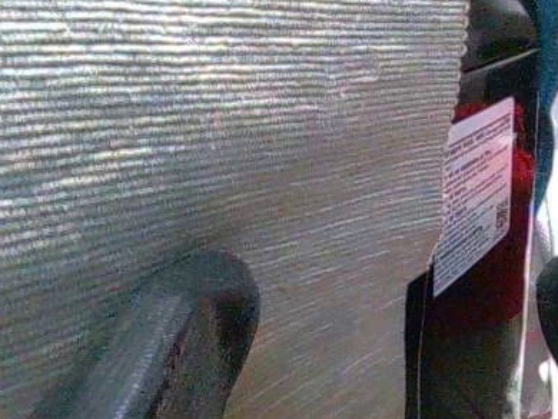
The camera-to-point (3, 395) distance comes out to 0.085 m.
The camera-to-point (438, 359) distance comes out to 0.183 m.
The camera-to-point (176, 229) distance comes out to 0.098 m.
